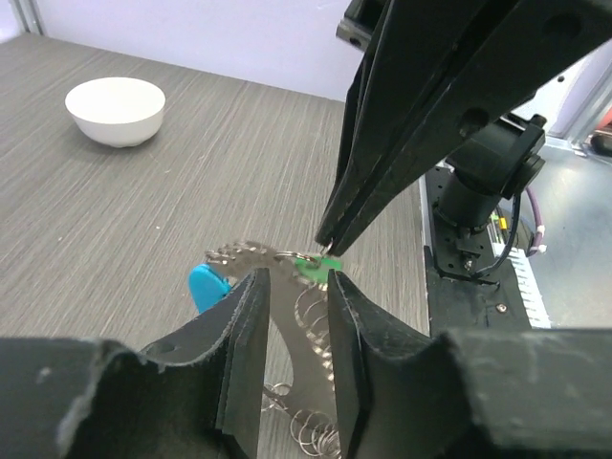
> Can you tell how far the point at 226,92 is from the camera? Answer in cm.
61.5cm.
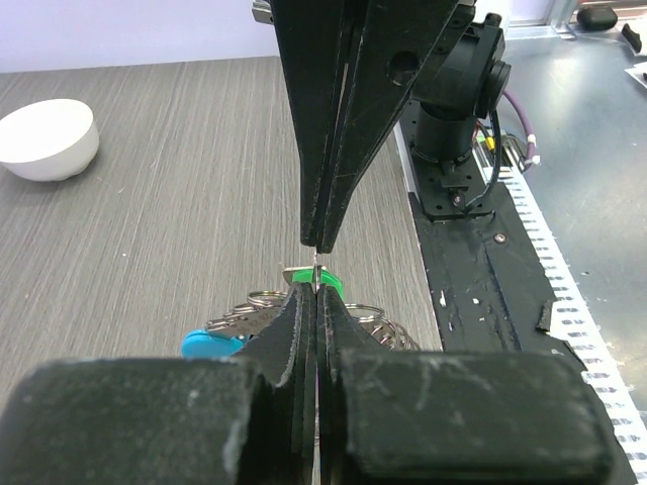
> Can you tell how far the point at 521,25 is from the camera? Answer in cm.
62.4cm.
